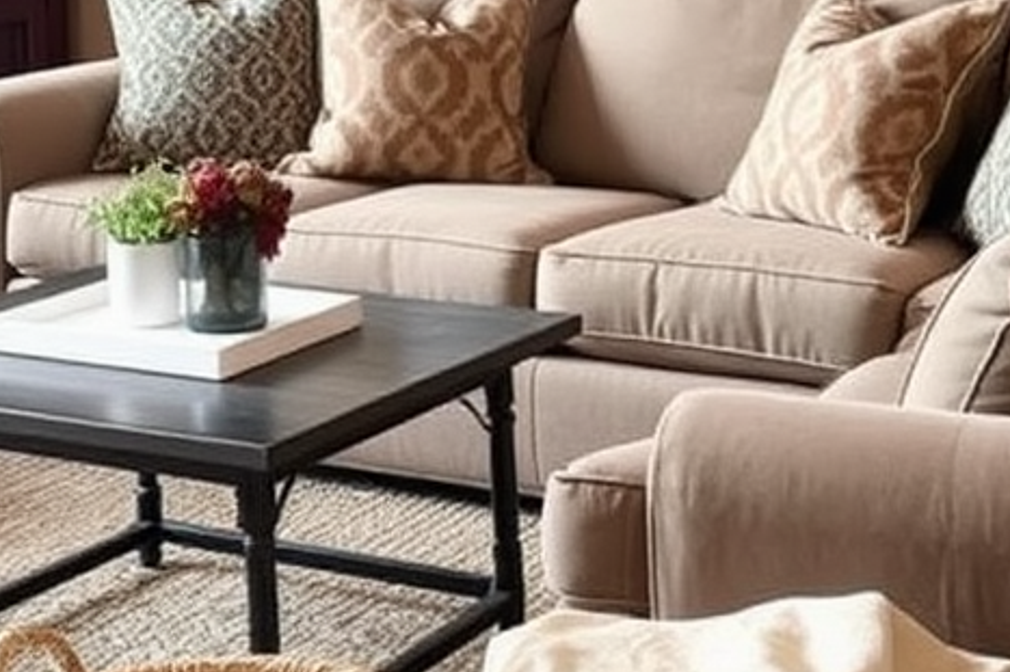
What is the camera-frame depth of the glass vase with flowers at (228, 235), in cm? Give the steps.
Edge pixels: (237, 160), (236, 334)
Actual size across the line of sight ≈ 23.2 cm
Size in pixels = √((237 - 236)² + (334 - 160)²) = 174 px
Focal length ≈ 2530 px
Depth = focal length × actual size / size in pixels = 2530 × 23.2 / 174 = 337.3 cm
